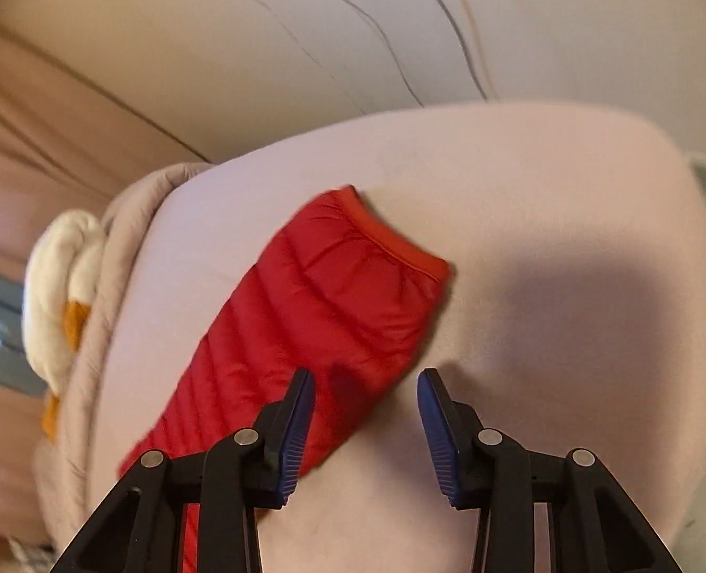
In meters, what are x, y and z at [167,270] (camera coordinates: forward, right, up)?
(0.270, -0.176, 0.016)

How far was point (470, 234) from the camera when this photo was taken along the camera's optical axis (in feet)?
0.416

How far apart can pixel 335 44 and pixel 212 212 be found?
47.5 cm

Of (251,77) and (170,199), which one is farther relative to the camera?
(251,77)

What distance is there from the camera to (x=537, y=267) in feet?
0.343

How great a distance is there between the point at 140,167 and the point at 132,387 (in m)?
1.280

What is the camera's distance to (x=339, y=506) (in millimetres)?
105

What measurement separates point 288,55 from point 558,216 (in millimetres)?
687

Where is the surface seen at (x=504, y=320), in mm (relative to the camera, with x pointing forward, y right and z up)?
(106, 54, -12)

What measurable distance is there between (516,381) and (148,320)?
30.3 cm

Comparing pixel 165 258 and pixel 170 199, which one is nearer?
pixel 165 258

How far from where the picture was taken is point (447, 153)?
0.149 meters

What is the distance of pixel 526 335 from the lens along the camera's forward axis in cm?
9.9

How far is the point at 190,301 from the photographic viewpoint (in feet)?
0.698

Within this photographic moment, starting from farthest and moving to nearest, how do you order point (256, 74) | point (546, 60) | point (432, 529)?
point (256, 74)
point (546, 60)
point (432, 529)

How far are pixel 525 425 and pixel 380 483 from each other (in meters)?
0.056

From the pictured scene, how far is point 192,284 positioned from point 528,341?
218 millimetres

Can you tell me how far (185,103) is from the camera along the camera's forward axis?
2.841ft

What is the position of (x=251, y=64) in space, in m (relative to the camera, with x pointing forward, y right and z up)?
(0.611, -0.247, 0.531)

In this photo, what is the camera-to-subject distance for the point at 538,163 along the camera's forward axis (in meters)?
0.118

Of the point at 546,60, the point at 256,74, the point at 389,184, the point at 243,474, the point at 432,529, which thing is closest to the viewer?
the point at 243,474

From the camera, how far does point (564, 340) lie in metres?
0.091

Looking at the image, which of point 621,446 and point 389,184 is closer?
point 621,446
